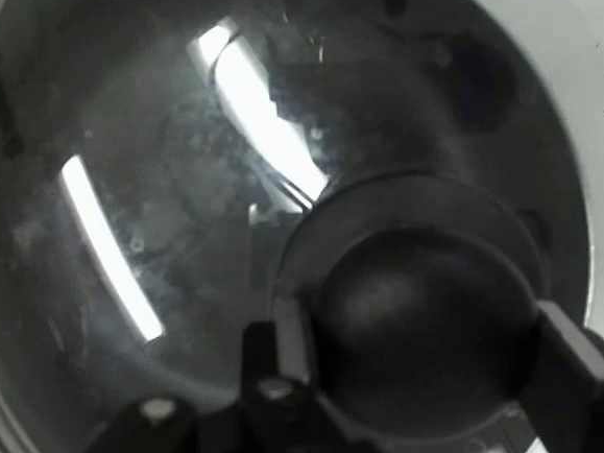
Point to the lid, then give the depth in cm.

[164, 232], 24.8cm

Which is nearer to us in this shot, the surface at [576, 5] or the surface at [279, 351]?

Between the surface at [576, 5] and the surface at [279, 351], the lens is nearest to the surface at [279, 351].

What's the camera's distance to the knob at pixel [419, 288], in cm?

In camera coordinates, the knob at pixel [419, 288] has a depth of 15.8cm.

